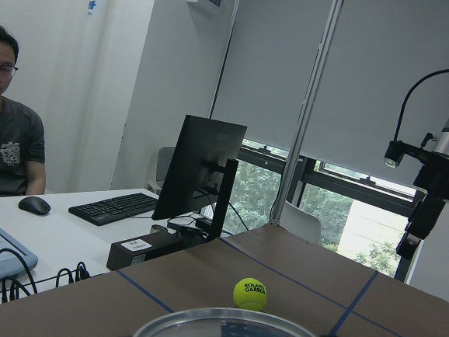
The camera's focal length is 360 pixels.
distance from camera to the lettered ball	0.71 m
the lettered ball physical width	0.07 m
